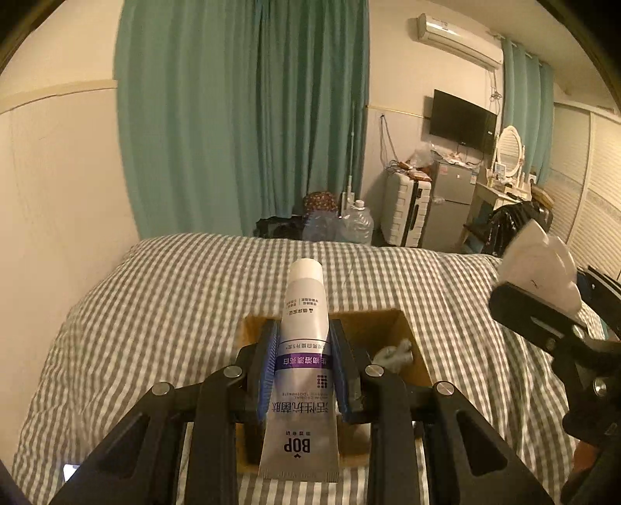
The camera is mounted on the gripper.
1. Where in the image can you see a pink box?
Not in view.
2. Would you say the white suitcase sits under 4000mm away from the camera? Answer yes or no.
Yes.
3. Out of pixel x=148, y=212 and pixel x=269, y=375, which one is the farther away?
pixel x=148, y=212
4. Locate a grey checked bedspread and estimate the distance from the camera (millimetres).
x=174, y=303, 392mm
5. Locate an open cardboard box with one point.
x=392, y=334
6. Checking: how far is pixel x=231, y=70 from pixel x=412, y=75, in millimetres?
1465
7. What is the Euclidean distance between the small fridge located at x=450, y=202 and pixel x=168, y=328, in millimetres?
1956
